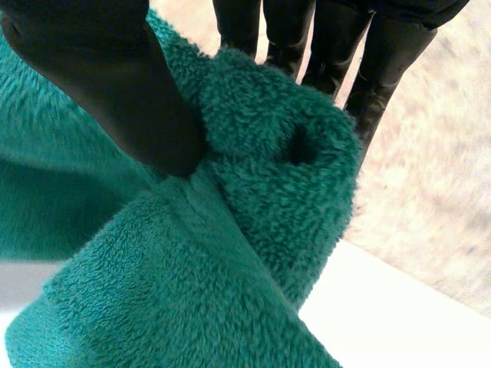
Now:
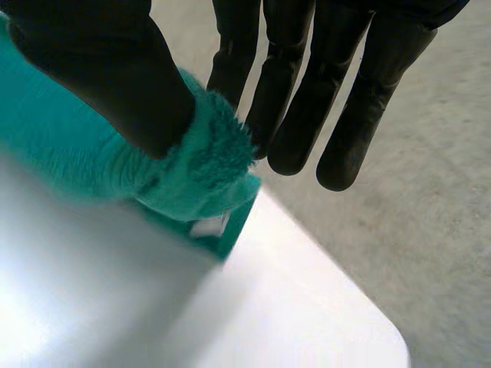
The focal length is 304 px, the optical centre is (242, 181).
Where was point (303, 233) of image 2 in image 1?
[402, 278]
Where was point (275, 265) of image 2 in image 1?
[396, 328]
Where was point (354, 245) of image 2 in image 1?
[470, 278]
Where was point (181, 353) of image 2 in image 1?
out of view
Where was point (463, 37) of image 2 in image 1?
out of view
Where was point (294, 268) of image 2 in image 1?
[417, 325]
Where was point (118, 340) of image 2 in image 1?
out of view
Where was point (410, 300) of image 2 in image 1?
out of view
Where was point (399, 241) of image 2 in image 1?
out of view
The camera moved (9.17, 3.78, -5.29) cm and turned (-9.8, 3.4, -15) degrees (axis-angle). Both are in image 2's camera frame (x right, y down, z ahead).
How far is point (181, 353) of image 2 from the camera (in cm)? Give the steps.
In image 1: out of view, so can't triangulate
Estimated depth ≈ 36.9 cm
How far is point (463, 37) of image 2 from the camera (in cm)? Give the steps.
In image 1: out of view, so can't triangulate
Estimated depth ≈ 49.8 cm
